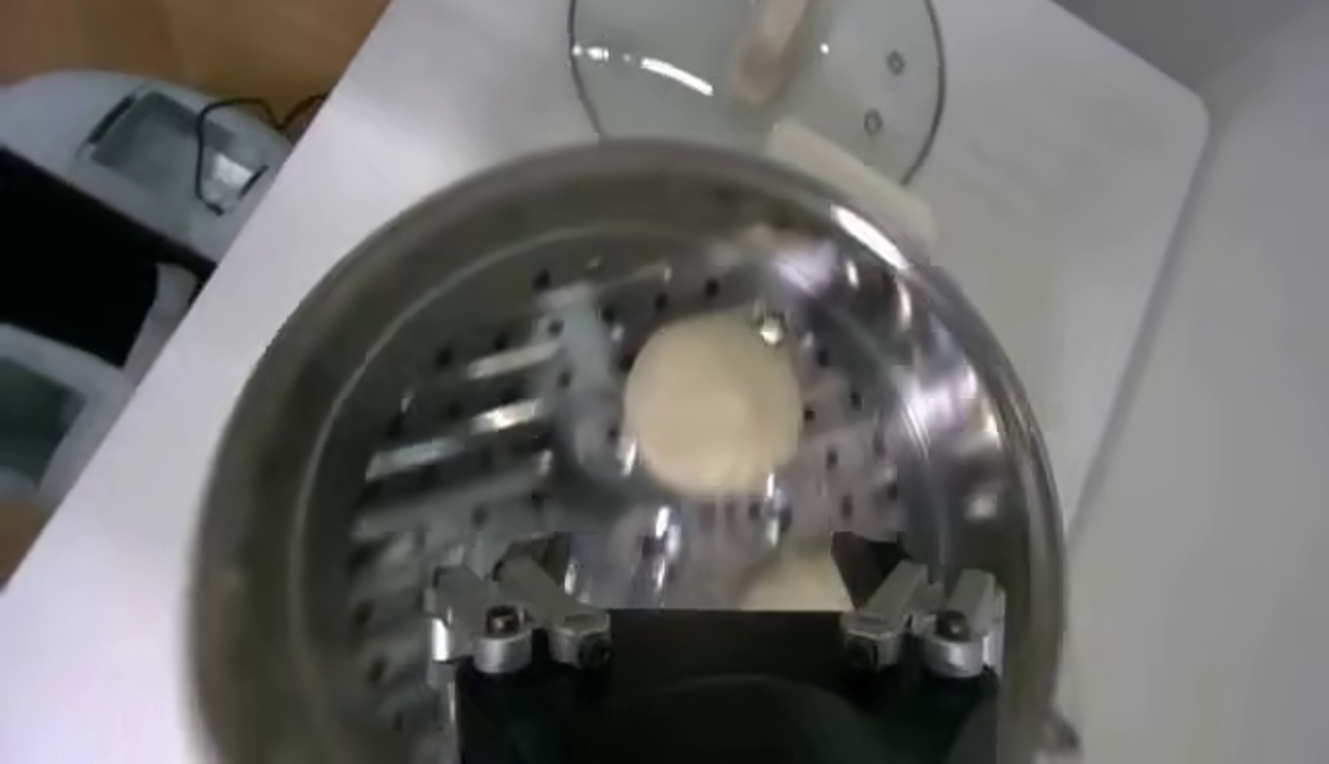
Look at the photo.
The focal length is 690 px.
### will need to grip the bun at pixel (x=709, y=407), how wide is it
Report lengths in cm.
approx. 7.3 centimeters

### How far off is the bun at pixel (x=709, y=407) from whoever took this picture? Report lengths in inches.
approx. 10.5 inches

